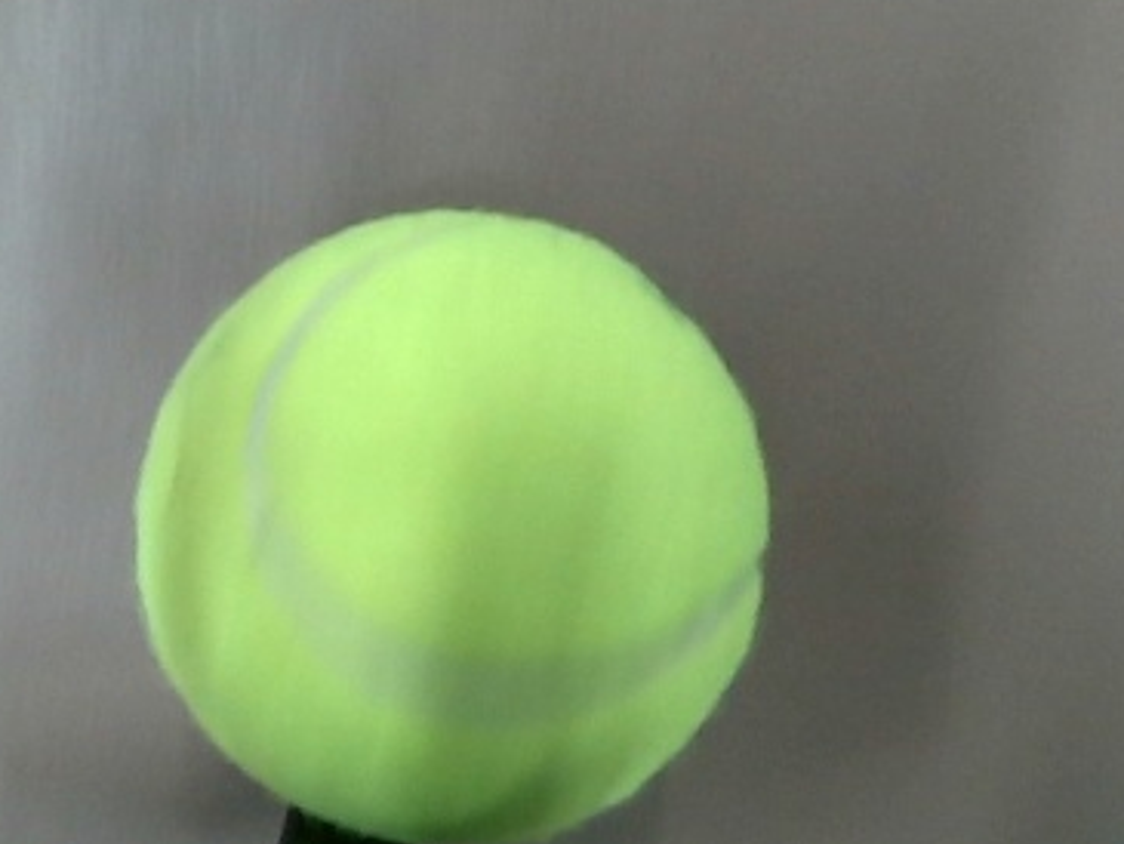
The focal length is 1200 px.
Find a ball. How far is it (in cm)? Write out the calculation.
Location: (454, 509)
Endpoints: (452, 211), (452, 842)
Size in pixels = 842 - 211 = 631 px
True size: about 6.3 cm
Depth = focal length * true size / size in pixels = 1200 * 6.3 / 631 = 12.0 cm
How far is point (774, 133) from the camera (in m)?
0.15
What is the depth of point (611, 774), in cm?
11.8
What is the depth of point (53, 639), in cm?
15.3
